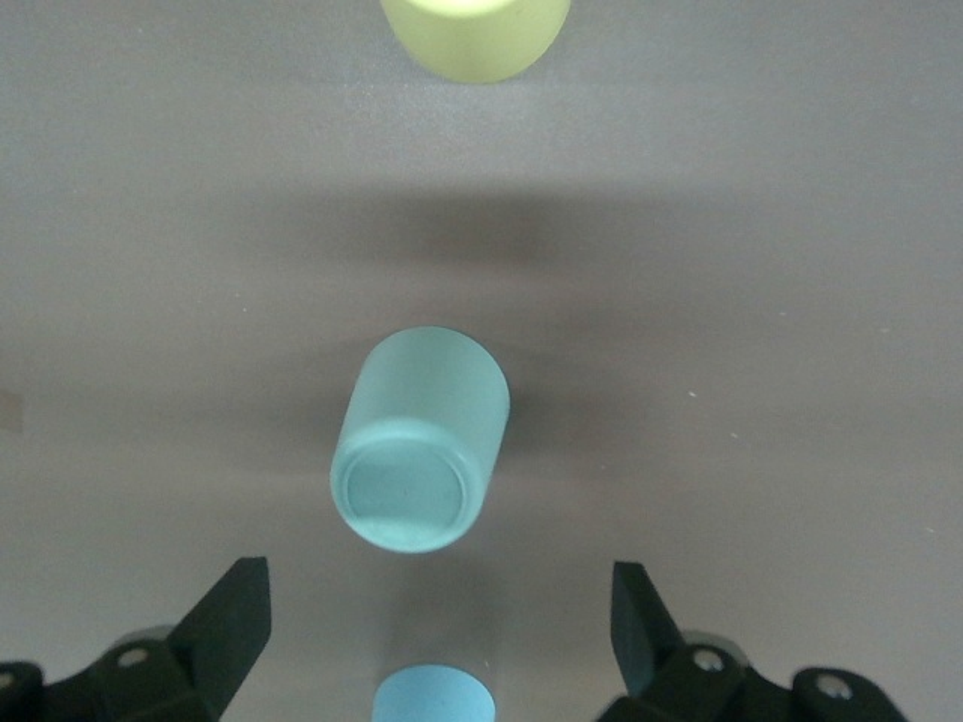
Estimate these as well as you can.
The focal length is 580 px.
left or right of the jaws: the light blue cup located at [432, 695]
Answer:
left
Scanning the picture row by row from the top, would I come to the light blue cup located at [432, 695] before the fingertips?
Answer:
no
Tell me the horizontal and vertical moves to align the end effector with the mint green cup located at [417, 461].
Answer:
left by 12mm / up by 21mm
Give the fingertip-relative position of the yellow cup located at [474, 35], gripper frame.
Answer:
right by 8mm / up by 157mm / forward by 30mm
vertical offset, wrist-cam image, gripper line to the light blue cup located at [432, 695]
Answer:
down by 150mm
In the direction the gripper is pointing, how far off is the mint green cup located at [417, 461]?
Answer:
~43mm
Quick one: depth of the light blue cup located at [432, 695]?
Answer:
~332mm
